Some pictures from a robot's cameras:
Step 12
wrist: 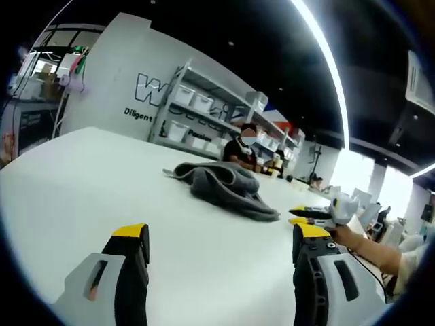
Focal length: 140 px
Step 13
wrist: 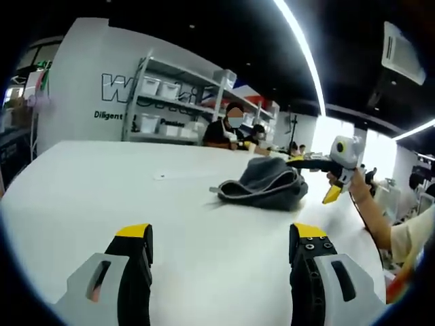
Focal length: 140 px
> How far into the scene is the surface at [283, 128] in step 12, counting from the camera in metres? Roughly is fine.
about 4.6 metres
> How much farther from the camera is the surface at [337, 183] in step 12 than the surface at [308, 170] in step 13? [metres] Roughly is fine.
3.2 metres
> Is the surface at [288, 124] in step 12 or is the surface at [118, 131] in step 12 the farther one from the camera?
the surface at [288, 124] in step 12
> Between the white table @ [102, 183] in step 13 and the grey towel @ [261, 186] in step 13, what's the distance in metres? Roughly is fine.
about 0.4 metres
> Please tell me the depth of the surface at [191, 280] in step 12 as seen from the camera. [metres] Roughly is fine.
about 0.1 metres
